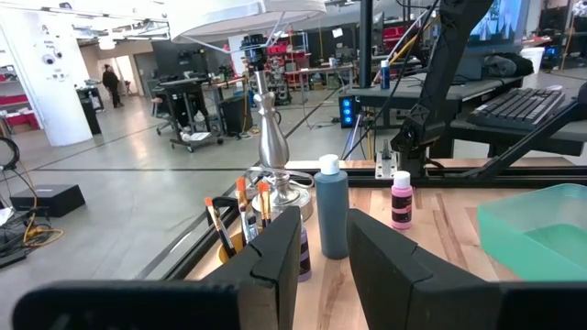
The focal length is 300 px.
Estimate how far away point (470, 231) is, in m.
0.489
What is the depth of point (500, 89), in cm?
102.0
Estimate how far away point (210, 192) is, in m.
2.853
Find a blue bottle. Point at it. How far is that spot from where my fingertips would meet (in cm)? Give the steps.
Where the fingertips would meet: pixel (323, 219), depth ≈ 11.0 cm
Blue bottle: pixel (331, 178), depth ≈ 42.4 cm
Forward = object depth − fingertip depth = 42.4 − 11.0 = 31.4 cm
Right of the fingertips ≈ 4.0 cm
Down from the fingertips ≈ -0.4 cm
Straight-line distance = √(forward² + right² + down²) = √(31.4² + 4.0² + (-0.4)²) = 31.7 cm
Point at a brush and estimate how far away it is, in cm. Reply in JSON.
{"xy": [225, 238], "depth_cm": 35.5}
